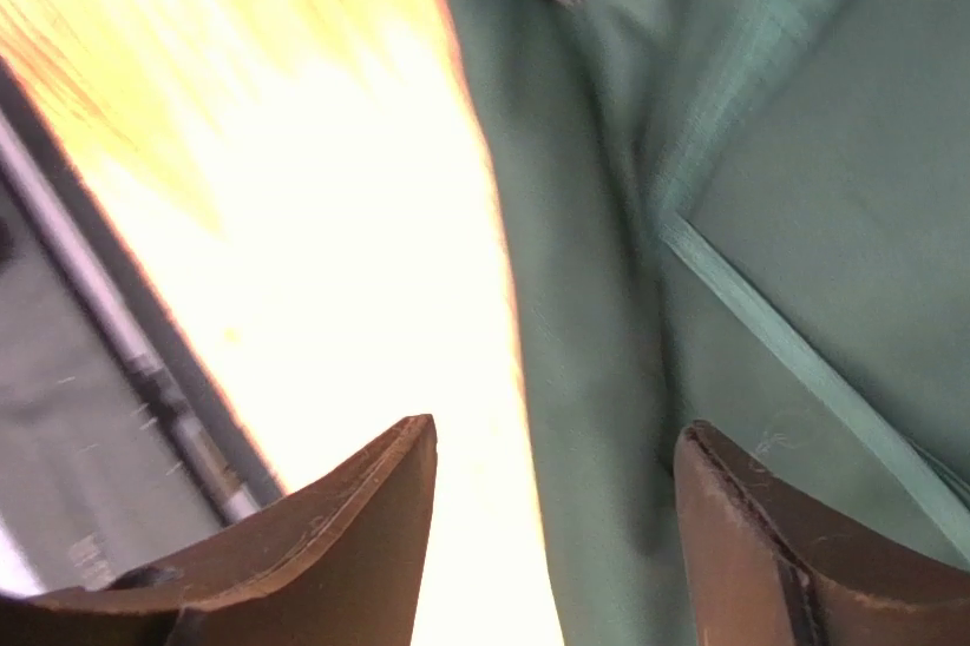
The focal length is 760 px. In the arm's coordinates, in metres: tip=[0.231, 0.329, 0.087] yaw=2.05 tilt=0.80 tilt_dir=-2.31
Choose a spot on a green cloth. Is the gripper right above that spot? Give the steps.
Green cloth: pixel (908, 172)
Where the gripper would land: (643, 374)
Gap right in the image: about 0.066 m
Gap up in the image: about 0.054 m
Image right, in the arm's axes = (cos(yaw), sin(yaw)) = (cos(2.05), sin(2.05)) = (-0.461, 0.887)
Image up, in the arm's axes = (-sin(yaw), cos(yaw)) = (-0.887, -0.461)
Move = gap right * image right + gap up * image up = 0.066 * (-0.461, 0.887) + 0.054 * (-0.887, -0.461) = (-0.078, 0.034) m
Goal = tip + move = (0.231, 0.329) + (-0.078, 0.034) = (0.153, 0.363) m
Distance to move = sqrt((-0.078)^2 + 0.034^2) = 0.085 m
Lined up (within 0.02 m)? 0.085 >= 0.02, so no
